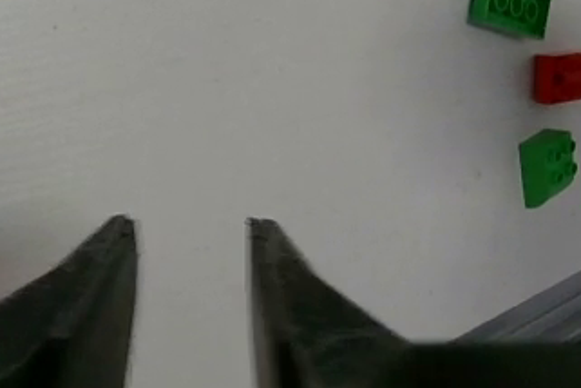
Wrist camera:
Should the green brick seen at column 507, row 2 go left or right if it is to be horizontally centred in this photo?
left

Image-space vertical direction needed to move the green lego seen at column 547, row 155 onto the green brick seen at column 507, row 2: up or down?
up

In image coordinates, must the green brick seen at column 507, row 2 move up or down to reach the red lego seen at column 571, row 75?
down

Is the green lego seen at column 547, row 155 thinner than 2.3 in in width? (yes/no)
yes

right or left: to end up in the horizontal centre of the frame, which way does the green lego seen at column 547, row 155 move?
left

